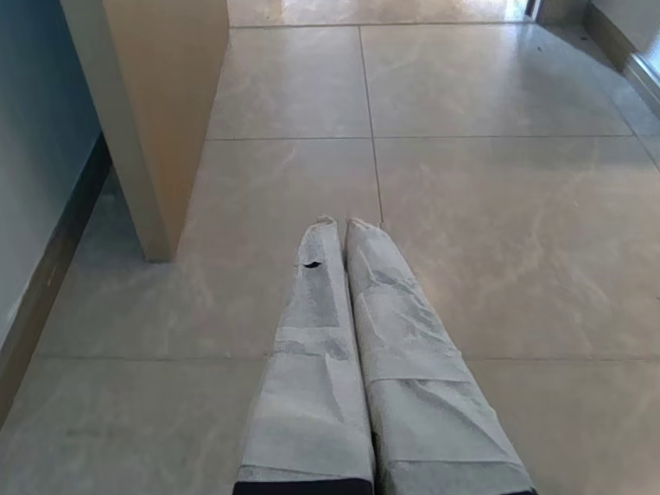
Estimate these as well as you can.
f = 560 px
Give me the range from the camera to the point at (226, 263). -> The point at (226, 263) sits 1040 mm from the camera.
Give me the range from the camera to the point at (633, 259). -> The point at (633, 259) sits 1067 mm from the camera.
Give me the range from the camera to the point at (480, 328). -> The point at (480, 328) sits 944 mm from the camera.
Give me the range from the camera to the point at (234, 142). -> The point at (234, 142) sits 1322 mm from the camera.
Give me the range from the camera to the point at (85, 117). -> The point at (85, 117) sits 1143 mm from the camera.
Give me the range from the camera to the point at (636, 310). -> The point at (636, 310) sits 979 mm from the camera.
